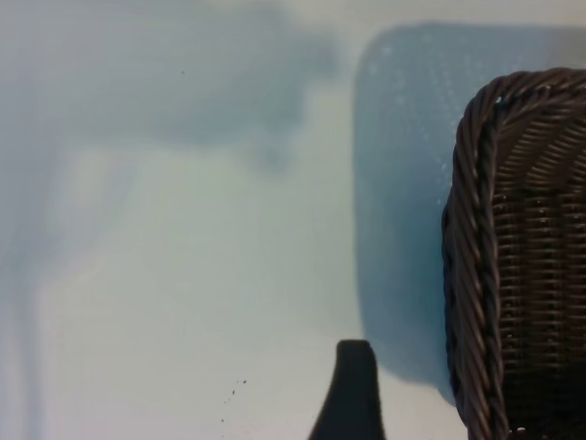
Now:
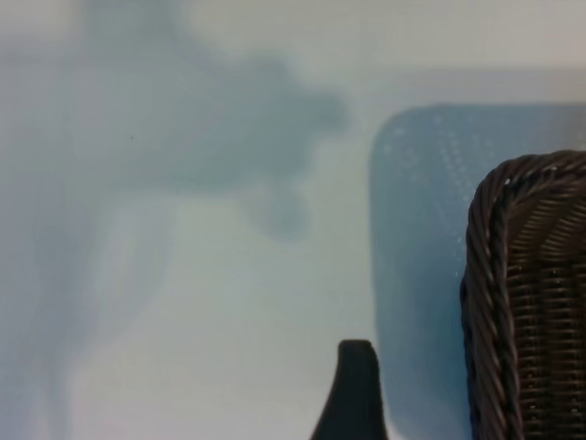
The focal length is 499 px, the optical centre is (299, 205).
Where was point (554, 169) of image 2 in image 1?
[548, 87]
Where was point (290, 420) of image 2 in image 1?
[264, 348]
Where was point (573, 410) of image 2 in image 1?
[550, 340]
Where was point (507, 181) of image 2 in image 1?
[498, 100]
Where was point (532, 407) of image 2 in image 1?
[509, 336]
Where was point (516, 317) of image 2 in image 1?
[498, 244]
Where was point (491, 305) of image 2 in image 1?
[475, 228]
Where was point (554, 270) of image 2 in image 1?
[539, 200]
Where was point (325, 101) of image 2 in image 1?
[305, 15]
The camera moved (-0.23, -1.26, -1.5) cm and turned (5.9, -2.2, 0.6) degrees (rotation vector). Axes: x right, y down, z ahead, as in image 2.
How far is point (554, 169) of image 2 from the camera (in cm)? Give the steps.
In image 1: (548, 87)
Lens distortion: small
Corrected for the turn = (548, 87) rotated by (-5.9, 2.2, -0.6) degrees = (566, 136)
Shift in y = 136 − 169 = -33 px
Pixels from centre = 136 − 205 = -69 px
Depth = (focal length × move down − pixels from centre × move ahead) ÷ shift = (499 × (-1.26) − (-69) × (-1.5)) ÷ (-33) = (-628.74 − 103.5) ÷ (-33) = -732.24 ÷ (-33) = 22.2 cm
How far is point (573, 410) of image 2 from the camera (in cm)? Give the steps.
In image 1: (550, 340)
Lens distortion: small
Corrected for the turn = (550, 340) rotated by (-5.9, 2.2, -0.6) degrees = (585, 398)
Shift in x = 585 − 573 = 12 px
Pixels from centre = 585 − 299 = 286 px
Depth = (focal length × move right − pixels from centre × move ahead) ÷ shift = (499 × (-0.23) − 286 × (-1.5)) ÷ 12 = (-114.77 − (-429)) ÷ 12 = 314.23 ÷ 12 = 26.2 cm
